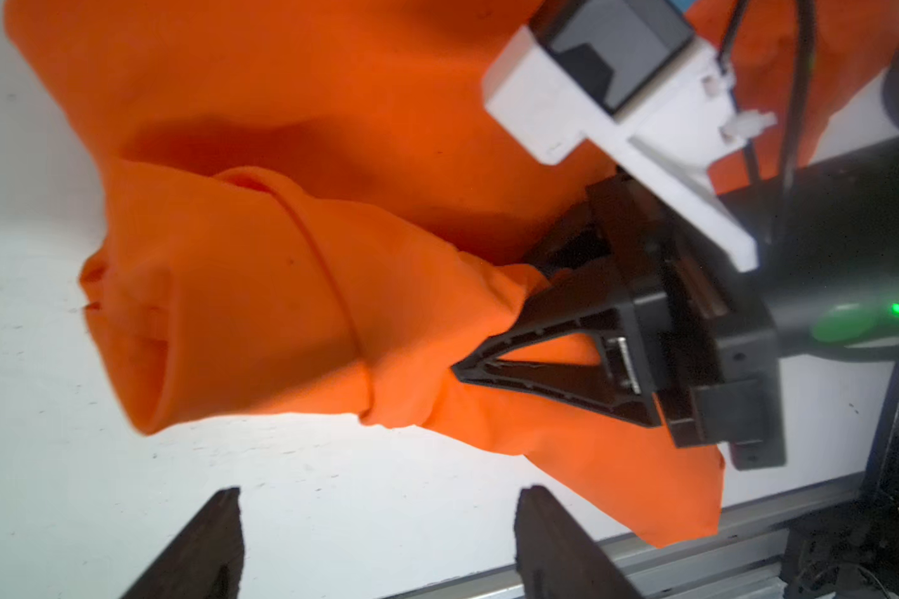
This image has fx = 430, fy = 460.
- How far would my fingertips travel in a straight line to get to the loose roll @ [245, 318]? Measure in centimetres. Round it. Number only.
= 5
